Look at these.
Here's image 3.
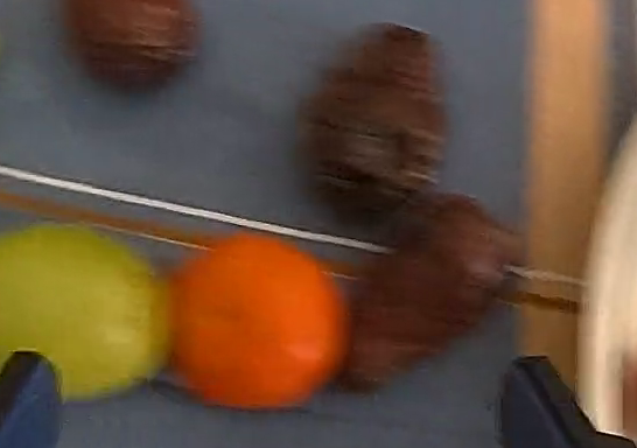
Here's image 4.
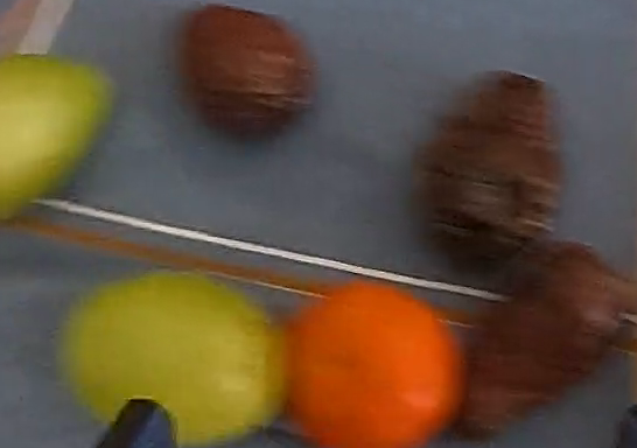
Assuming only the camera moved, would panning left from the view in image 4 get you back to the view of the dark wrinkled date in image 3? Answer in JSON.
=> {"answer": "no"}
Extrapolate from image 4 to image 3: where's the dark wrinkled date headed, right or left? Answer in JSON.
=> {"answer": "left"}
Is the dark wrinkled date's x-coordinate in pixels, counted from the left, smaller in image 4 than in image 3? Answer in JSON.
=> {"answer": "no"}
